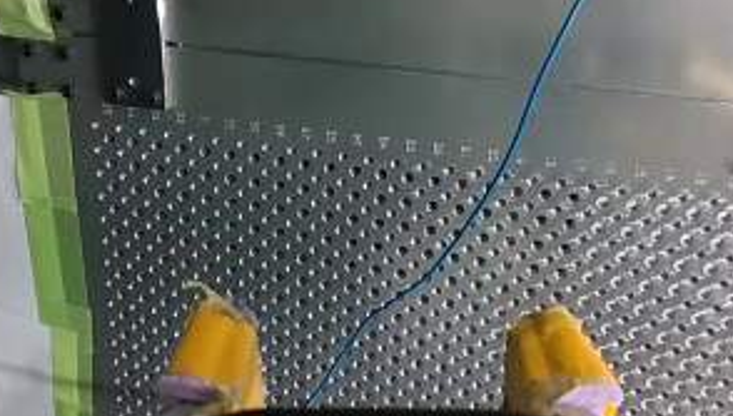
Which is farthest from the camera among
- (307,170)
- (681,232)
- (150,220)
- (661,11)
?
(150,220)

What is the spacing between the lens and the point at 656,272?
1.770 feet

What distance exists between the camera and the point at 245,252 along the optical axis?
23.97 inches

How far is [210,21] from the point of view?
54.4 centimetres

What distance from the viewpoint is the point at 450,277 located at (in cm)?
57.7

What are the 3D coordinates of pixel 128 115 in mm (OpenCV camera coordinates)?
(-185, -71, 586)

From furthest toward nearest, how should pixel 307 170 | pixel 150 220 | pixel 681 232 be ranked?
pixel 150 220, pixel 307 170, pixel 681 232

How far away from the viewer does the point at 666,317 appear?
550 mm

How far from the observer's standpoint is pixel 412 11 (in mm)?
509

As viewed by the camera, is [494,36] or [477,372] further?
[477,372]

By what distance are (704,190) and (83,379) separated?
553 millimetres

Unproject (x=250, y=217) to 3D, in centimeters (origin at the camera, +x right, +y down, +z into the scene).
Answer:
(-9.2, 0.8, 59.6)

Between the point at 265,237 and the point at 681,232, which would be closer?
the point at 681,232

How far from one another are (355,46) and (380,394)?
292 millimetres

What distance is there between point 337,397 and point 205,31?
12.63 inches

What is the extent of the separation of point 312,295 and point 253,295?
52mm

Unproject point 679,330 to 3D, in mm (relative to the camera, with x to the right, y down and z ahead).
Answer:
(231, 90, 552)

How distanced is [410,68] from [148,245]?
0.880ft

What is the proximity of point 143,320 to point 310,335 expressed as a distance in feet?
0.498

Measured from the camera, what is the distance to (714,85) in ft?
1.590

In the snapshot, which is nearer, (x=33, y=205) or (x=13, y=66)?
(x=13, y=66)

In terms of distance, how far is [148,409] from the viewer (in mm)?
694

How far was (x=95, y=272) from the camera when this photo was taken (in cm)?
64.9
